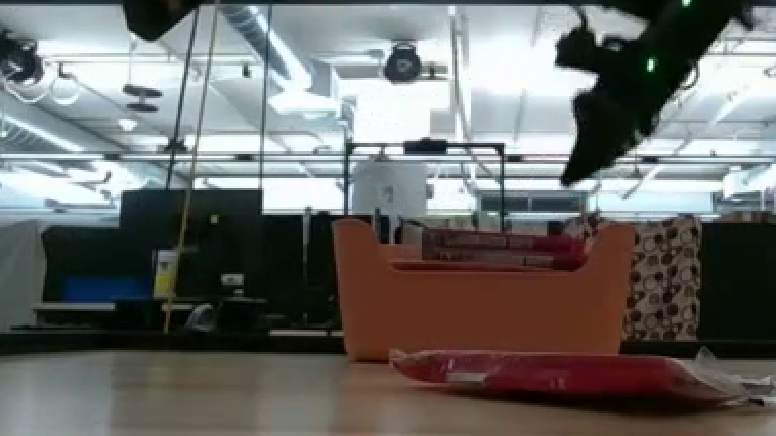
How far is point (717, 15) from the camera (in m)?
0.557
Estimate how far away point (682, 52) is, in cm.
57.0
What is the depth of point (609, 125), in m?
0.538
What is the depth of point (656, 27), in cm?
57.4
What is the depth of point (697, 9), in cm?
55.5
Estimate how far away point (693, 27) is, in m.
0.561
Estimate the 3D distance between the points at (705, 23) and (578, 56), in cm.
10.7
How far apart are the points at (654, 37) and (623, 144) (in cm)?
10.8
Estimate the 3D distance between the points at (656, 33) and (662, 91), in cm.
4.9
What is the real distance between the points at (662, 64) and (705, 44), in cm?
4.0
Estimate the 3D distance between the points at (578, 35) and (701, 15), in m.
0.102
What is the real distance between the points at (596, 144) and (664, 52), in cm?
9.6
